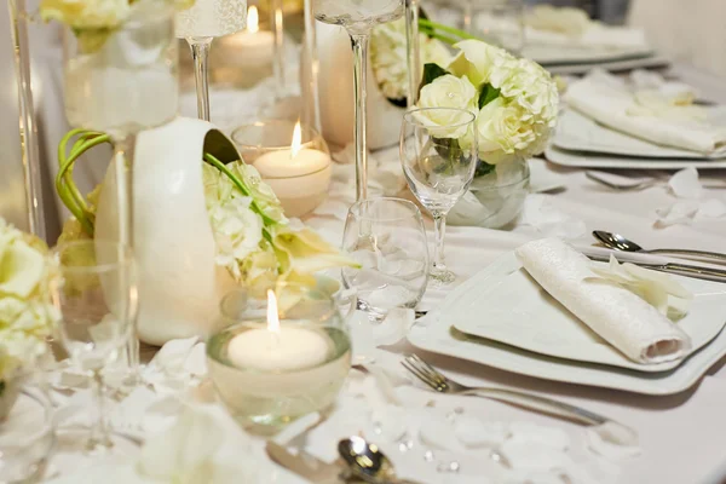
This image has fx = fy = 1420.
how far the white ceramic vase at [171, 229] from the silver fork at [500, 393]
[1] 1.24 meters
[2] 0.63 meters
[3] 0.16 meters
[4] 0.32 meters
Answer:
4
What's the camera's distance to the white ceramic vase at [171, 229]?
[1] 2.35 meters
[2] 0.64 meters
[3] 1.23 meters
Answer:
3
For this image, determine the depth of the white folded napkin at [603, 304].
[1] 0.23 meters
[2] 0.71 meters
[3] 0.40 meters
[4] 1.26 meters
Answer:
4
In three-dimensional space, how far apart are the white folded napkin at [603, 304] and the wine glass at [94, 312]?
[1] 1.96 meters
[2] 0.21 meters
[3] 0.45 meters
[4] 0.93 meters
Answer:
3
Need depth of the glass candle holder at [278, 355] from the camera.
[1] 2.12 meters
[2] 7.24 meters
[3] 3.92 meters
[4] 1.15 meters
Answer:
4
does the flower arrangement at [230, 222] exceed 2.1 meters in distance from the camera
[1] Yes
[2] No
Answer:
2
